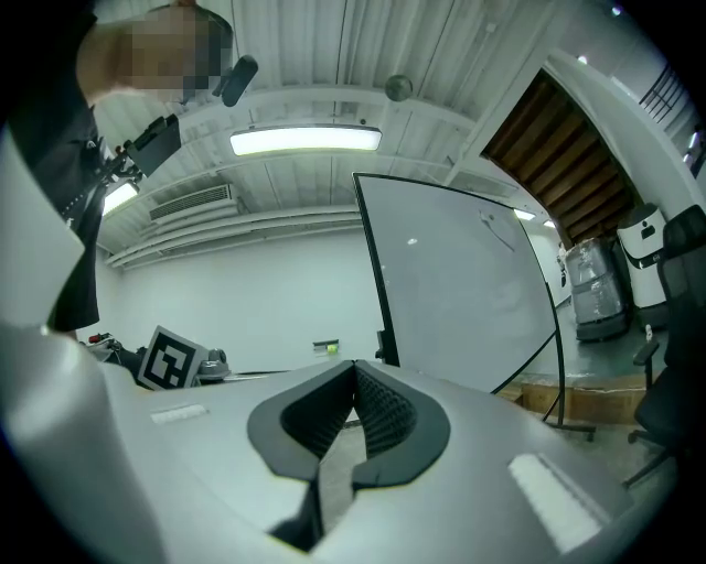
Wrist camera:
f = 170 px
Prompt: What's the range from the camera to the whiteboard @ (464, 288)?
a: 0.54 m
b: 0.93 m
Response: a: 0.54 m

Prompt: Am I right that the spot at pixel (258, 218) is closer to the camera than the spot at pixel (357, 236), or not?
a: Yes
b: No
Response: a: Yes

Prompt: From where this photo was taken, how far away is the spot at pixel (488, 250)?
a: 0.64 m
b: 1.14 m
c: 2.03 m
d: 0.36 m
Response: a: 0.64 m

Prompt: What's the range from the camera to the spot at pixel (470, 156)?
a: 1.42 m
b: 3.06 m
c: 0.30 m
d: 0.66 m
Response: a: 1.42 m

